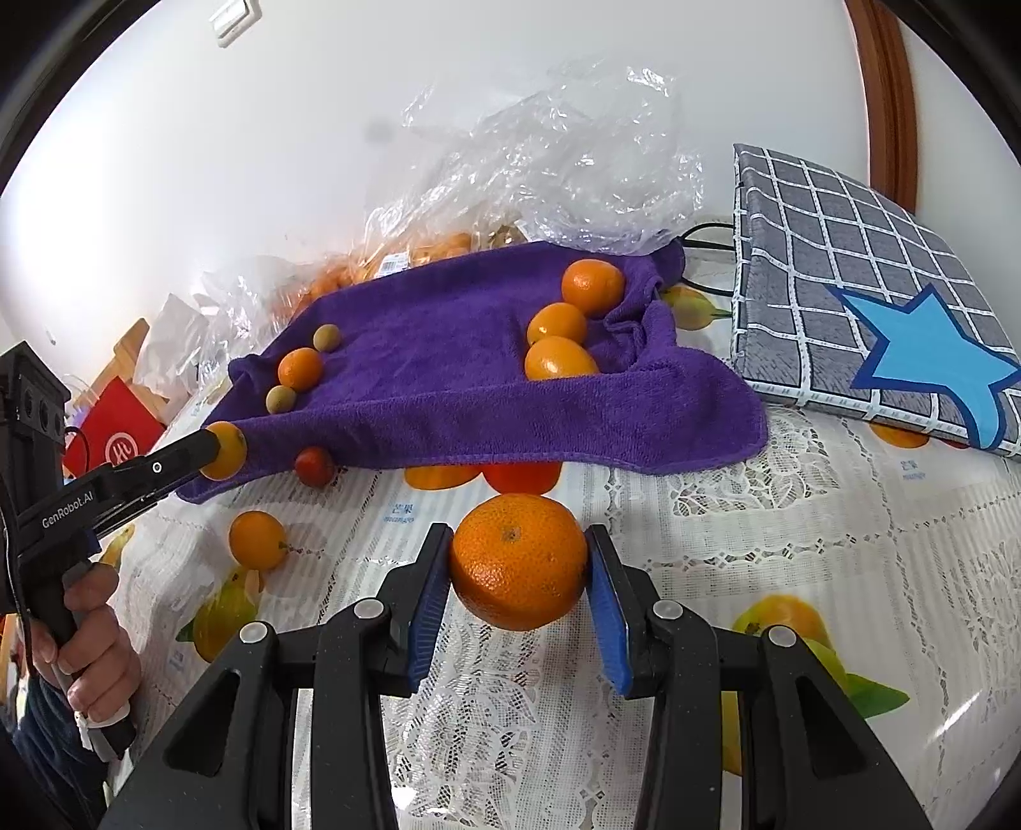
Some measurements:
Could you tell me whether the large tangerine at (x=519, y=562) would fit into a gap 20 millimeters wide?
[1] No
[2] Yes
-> [1]
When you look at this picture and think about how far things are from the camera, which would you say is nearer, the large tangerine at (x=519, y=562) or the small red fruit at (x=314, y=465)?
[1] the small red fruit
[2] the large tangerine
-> [2]
